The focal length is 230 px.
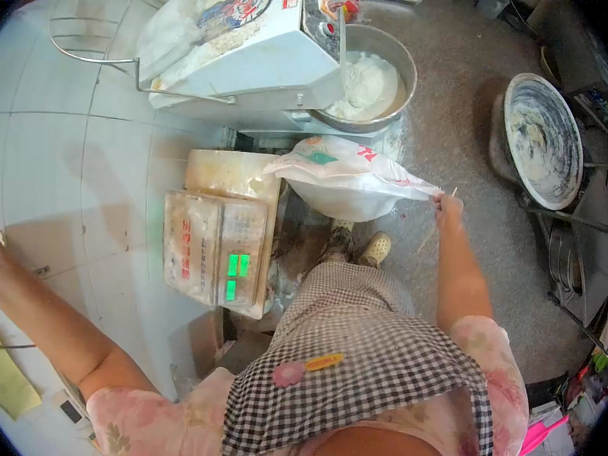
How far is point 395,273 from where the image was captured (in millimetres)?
1173

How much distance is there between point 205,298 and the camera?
0.634 m

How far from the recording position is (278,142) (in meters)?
1.159

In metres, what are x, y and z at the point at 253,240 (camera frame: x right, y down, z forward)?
(-0.142, 0.034, 0.644)

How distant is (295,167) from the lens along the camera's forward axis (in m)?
0.550

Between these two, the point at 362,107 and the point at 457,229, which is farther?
the point at 362,107

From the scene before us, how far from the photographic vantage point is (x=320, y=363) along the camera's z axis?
218 millimetres

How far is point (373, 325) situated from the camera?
268 millimetres

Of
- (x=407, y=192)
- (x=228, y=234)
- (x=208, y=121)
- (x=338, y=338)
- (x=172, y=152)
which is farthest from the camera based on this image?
(x=208, y=121)

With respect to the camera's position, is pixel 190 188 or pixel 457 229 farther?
pixel 190 188

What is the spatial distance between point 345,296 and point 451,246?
1.055 feet

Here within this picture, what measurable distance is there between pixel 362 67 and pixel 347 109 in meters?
0.185

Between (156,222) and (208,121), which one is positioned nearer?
(156,222)

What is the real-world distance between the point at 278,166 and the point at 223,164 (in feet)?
0.806

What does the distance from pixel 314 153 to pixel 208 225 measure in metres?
0.383

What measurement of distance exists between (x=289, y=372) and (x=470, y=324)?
0.758 ft

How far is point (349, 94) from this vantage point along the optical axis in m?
0.729

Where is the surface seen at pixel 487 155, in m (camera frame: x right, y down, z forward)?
(0.972, -0.384, 0.911)

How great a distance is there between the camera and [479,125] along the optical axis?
0.884m

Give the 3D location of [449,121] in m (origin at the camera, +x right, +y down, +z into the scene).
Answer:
(0.753, -0.547, 0.946)

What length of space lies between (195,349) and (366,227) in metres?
1.055

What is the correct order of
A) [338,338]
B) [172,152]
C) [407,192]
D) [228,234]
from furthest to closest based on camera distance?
[172,152] > [228,234] > [407,192] > [338,338]

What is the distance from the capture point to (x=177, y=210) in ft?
2.009
